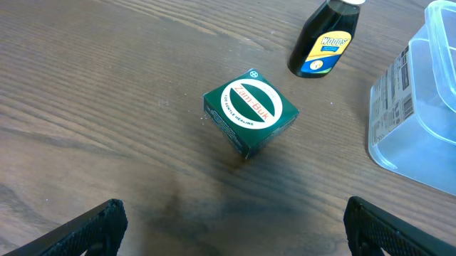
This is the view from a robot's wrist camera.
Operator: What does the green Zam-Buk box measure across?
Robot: 2.5 inches
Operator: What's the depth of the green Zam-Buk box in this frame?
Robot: 8.1 inches
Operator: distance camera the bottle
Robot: 8.7 inches
